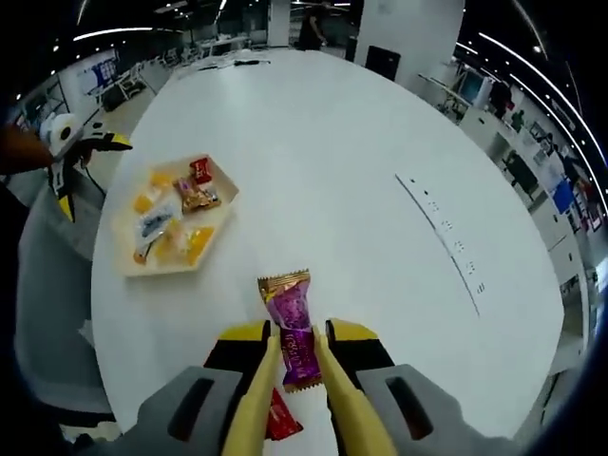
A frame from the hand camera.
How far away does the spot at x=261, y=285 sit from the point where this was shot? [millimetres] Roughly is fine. about 142 mm
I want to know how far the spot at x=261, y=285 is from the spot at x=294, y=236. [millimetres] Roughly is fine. about 121 mm
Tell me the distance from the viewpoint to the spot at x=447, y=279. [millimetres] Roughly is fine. about 233 mm
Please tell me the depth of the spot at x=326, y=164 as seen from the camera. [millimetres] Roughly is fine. about 332 mm
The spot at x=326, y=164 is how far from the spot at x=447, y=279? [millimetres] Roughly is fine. about 274 mm
